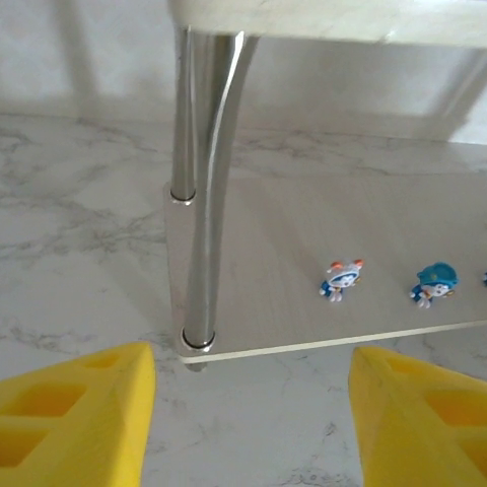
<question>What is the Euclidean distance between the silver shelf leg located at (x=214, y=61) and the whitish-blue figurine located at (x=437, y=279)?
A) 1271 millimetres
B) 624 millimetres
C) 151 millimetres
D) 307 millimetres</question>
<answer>D) 307 millimetres</answer>
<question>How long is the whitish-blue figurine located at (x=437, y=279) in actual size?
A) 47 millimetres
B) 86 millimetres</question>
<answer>A) 47 millimetres</answer>
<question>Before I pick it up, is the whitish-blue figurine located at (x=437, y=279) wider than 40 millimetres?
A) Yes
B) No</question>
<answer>B) No</answer>
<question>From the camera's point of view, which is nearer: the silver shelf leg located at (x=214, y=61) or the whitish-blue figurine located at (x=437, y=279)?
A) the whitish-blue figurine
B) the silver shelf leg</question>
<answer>B) the silver shelf leg</answer>
